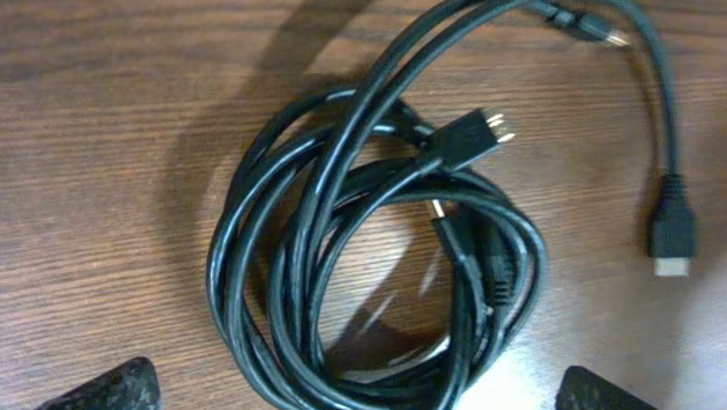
[request] Say whether the small plug at [670, 238] is less than 9 centimetres from the pincer tips. True or false?
[reply] false
